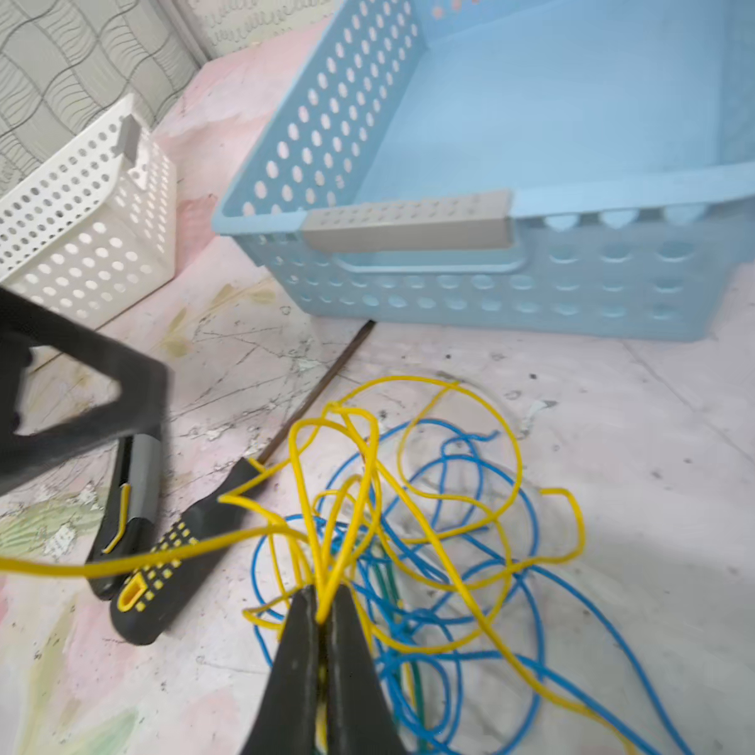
(1) Which direction and how far sideways to align the fingertips with the white basket at (75,240) (mm)? Return JSON. Positive means right.
Solution: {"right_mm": -187}
(2) Using the camera on my hand, how far up or down is the blue basket at (511,163) from where I point (mm)? Return JSON. Use signs: + is down.
Solution: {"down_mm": -78}
(3) Is the screwdriver at (159,588) positioned less than 200 mm from the arm's fingertips? Return JSON.
Solution: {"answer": true}
(4) Along the approach direction, how far must the gripper still advance to reach the white basket at (75,240) (mm)? Return JSON.
Solution: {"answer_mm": 269}
(5) Left/right offset of the blue basket at (511,163) with respect to the end effector (mm)? Return JSON. Positive means right.
Solution: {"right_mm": 112}
(6) Along the tool's pointing axis, how far past the tip is the blue basket at (511,163) (mm)? Return JSON.
Solution: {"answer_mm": 209}
(7) What up/down adjustment of the end effector, in its own frame, centers it on the white basket at (75,240) (mm)? Return JSON. Positive means down.
Solution: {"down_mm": -26}
